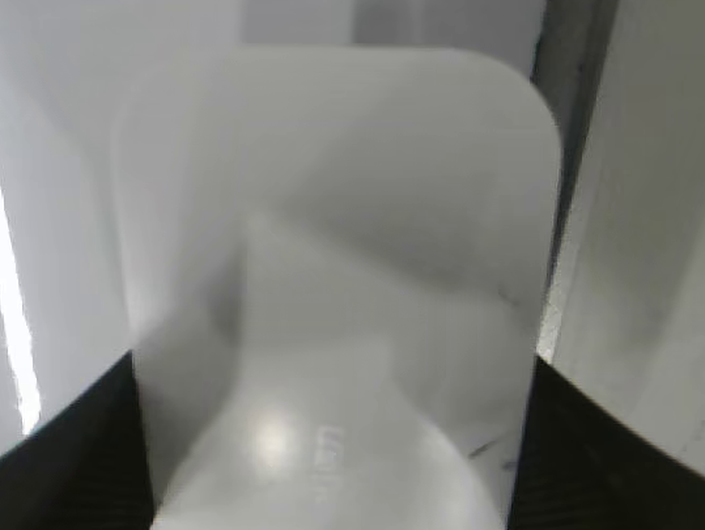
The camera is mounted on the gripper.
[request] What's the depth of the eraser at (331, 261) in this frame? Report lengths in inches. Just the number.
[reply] 3.6
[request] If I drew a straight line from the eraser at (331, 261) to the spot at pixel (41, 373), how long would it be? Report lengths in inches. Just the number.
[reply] 5.0
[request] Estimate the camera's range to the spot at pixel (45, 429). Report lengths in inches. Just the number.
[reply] 3.4
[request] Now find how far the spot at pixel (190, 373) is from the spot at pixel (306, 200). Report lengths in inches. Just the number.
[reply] 1.3
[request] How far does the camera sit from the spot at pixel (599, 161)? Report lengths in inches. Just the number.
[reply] 5.7
